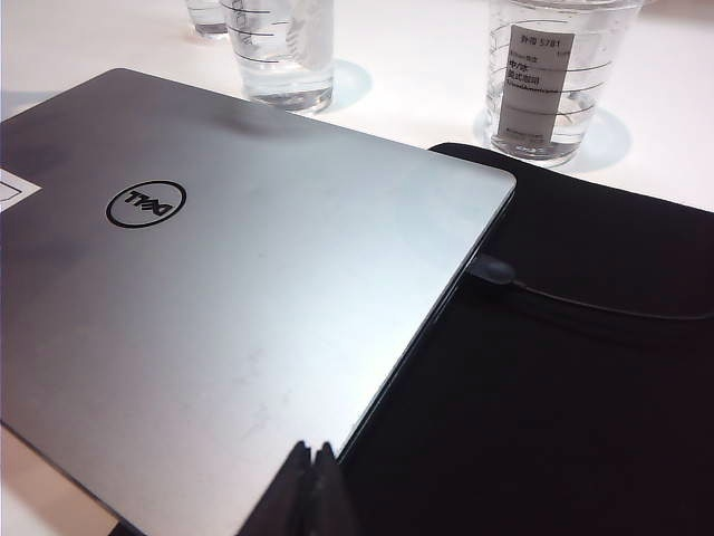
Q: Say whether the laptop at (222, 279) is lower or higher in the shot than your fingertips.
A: higher
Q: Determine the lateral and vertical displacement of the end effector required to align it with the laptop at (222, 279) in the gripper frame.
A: 5.5 cm to the left; 3.9 cm down
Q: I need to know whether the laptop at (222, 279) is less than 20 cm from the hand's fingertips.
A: yes
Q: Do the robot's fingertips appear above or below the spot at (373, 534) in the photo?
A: above
